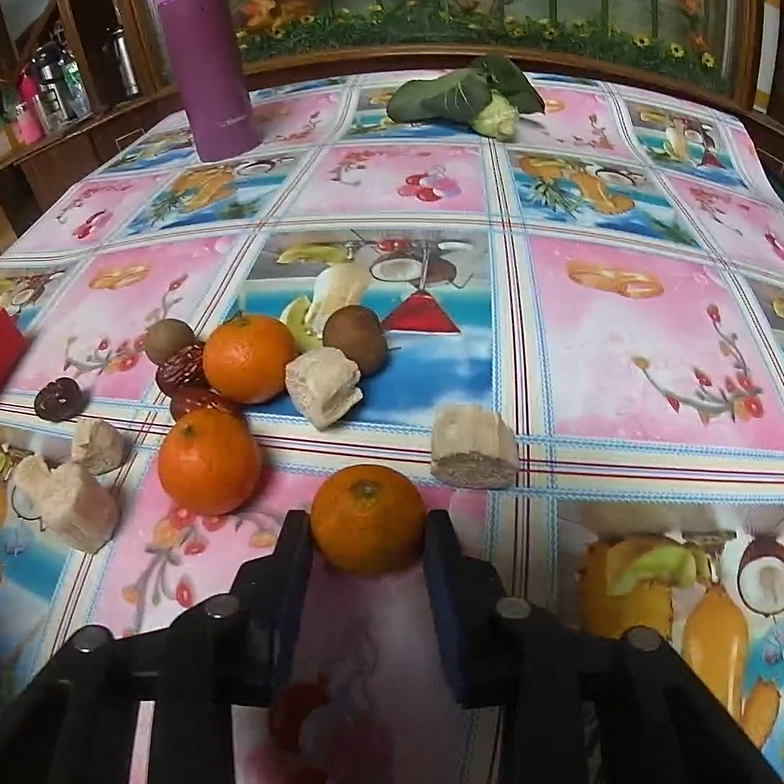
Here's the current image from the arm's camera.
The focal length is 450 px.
Suppose a toss meant for the big orange at (367, 516) hit the tall purple flask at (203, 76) instead. Did it go wide to the right or left of the target, as seen by the camera?
a: right
b: left

b: left

From the camera's view, which of right or left makes the statement 'the tall purple flask lies to the ___ of the big orange at (367, 516)' untrue?
a: right
b: left

a: right

Would a depth camera at this viewpoint give the tall purple flask a lesser depth reading than the big orange at (367, 516)?
a: yes
b: no

b: no

A time-of-flight sensor at the camera times light round trips. Which gives the shorter round trip: the tall purple flask or the big orange at (367, 516)?
a: the big orange
b: the tall purple flask

a: the big orange

